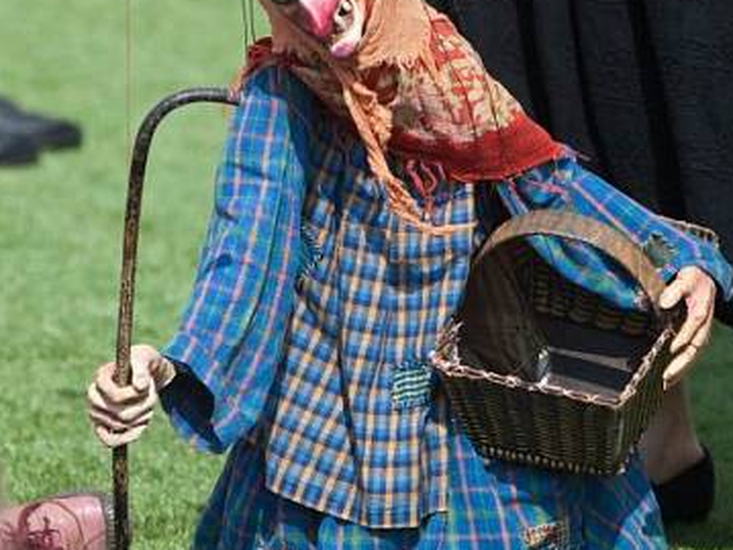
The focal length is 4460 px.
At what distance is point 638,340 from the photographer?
6.11 metres

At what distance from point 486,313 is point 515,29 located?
0.56m

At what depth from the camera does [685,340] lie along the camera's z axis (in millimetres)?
5821

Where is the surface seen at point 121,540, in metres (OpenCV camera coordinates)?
(-0.35, 0.37, 6.28)

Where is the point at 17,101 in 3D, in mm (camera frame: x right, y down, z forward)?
(-955, -475, 12181)

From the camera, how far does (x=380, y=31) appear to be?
5.69 m

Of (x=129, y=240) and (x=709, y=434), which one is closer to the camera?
(x=129, y=240)

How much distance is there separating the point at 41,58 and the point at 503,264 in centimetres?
697

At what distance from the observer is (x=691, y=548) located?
693 cm

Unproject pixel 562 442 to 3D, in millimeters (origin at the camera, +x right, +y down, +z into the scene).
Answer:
(257, 220, 5865)

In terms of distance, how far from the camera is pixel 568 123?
21.4ft

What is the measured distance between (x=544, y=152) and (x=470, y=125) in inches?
7.0

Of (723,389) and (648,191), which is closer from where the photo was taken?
(648,191)

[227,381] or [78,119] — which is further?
[78,119]

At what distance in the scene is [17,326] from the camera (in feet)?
29.5

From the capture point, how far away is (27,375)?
8433 millimetres

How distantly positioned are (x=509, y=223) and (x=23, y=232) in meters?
4.47

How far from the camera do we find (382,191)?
5939 mm

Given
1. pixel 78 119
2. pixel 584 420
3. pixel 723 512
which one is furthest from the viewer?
pixel 78 119

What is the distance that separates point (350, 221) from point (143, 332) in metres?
2.95

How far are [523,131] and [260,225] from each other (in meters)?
0.38

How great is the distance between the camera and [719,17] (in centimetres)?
635

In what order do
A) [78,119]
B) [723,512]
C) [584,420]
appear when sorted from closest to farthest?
[584,420] → [723,512] → [78,119]
